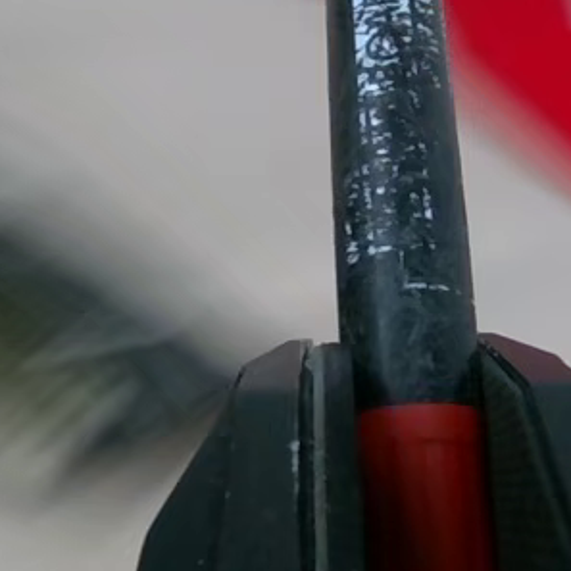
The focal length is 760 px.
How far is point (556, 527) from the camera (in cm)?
6.2
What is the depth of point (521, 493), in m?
0.070
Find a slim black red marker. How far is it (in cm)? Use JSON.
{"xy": [400, 223], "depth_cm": 9.3}
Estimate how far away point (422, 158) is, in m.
0.097
